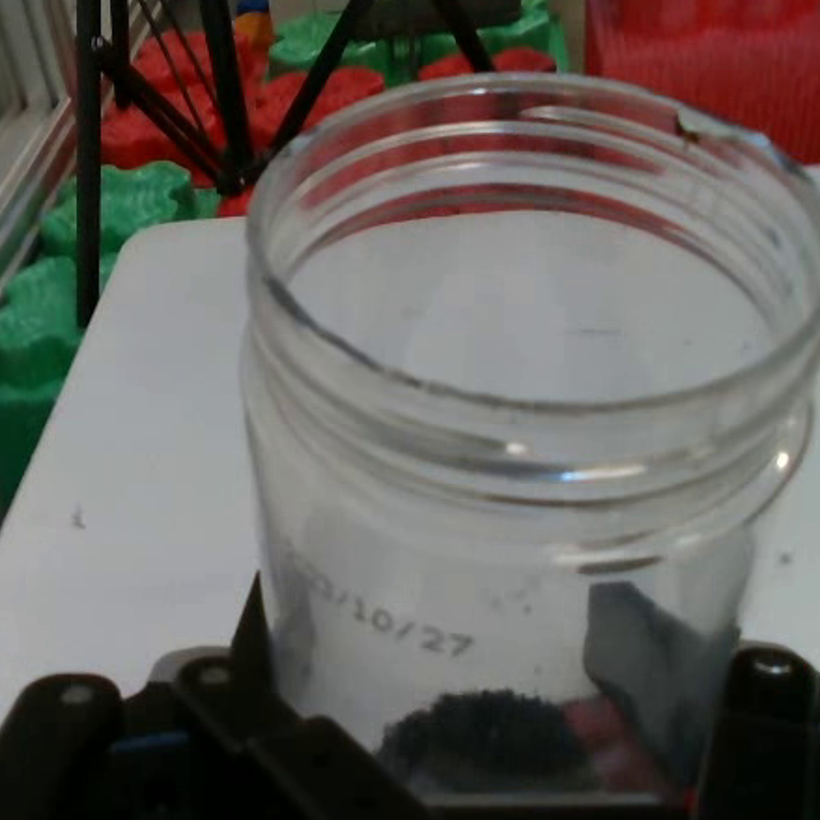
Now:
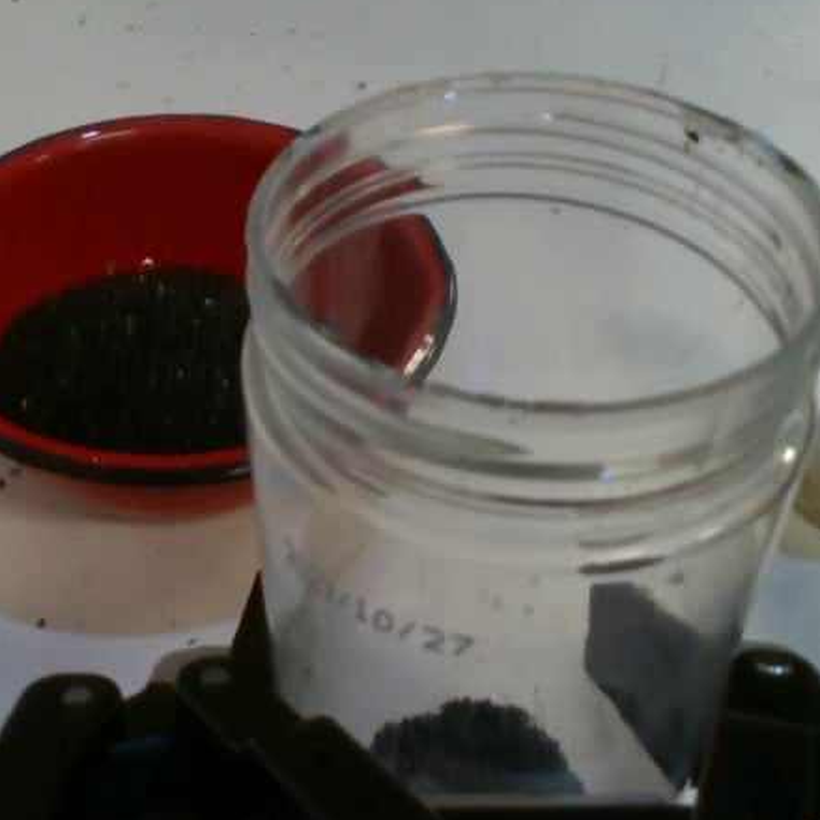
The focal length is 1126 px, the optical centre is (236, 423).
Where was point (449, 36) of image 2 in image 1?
out of view
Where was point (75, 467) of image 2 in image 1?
out of view
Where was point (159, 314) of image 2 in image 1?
out of view
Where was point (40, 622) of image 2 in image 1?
out of view
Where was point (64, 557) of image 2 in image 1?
out of view
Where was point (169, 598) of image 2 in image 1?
out of view
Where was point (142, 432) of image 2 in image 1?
out of view
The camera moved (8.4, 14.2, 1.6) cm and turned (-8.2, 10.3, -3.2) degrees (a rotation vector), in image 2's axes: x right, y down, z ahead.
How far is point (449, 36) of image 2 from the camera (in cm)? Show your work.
Match in image 1: out of view, so can't triangulate
Depth by eye ≈ 51.7 cm
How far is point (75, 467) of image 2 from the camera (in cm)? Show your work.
Match in image 1: out of view, so can't triangulate
Depth by eye ≈ 26.6 cm
